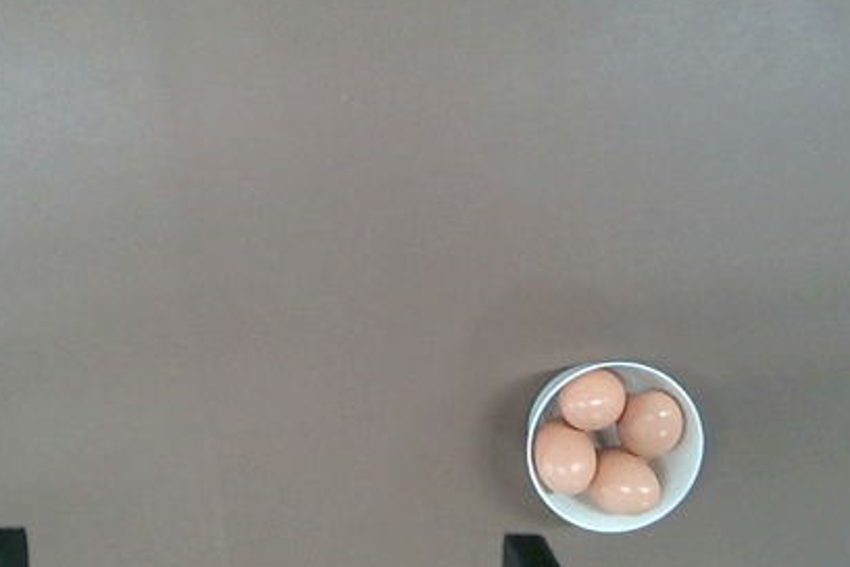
Is the tan-orange egg at (x=623, y=488) more than 70 mm wide, edge to edge?
Answer:
No
Roughly how far is the bowl at (x=676, y=467) from the tan-orange egg at (x=623, y=488) in the actual scene?
Answer:
Roughly 45 mm.
What's the depth to the bowl at (x=676, y=467)?
Answer:
The camera is 542 mm from the bowl at (x=676, y=467).
